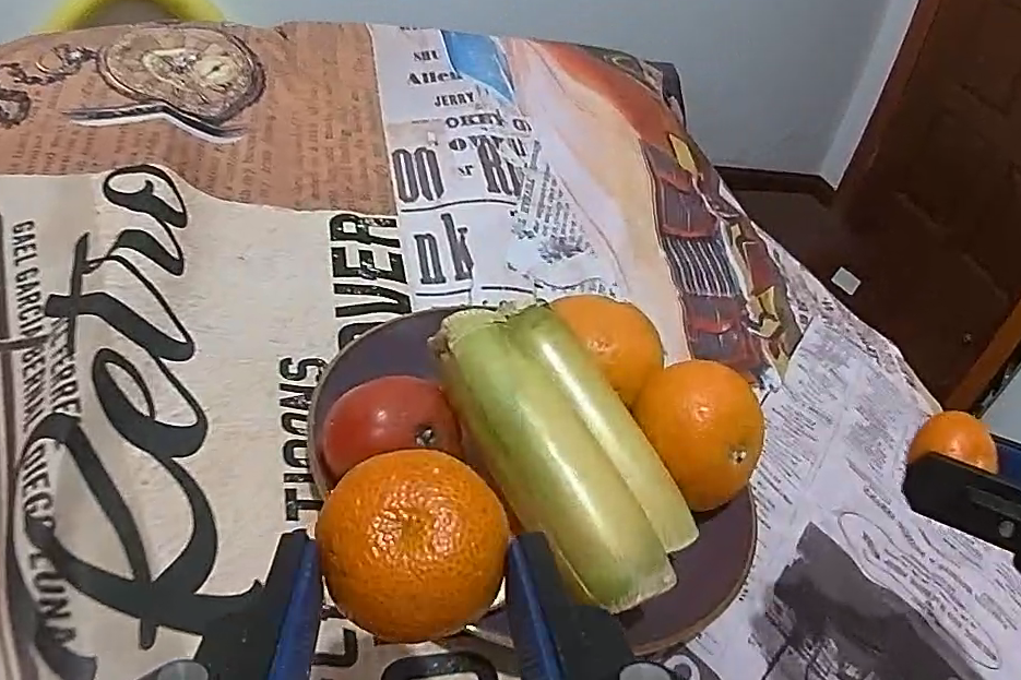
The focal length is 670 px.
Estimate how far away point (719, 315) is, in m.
0.38
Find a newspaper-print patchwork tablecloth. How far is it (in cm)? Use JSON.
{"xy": [153, 356], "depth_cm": 28.6}
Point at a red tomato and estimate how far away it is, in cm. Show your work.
Location: (388, 427)
Endpoints: (319, 442), (450, 410)
Apparent size = √((450 − 319)² + (442 − 410)²) = 135 px
True size ≈ 4.6 cm
Distance = focal length × true size / apparent size = 670 × 4.6 / 135 = 22.8 cm
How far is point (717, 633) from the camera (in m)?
0.23
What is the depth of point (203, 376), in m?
0.29
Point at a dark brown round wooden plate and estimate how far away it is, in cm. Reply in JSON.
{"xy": [728, 552], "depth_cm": 24.7}
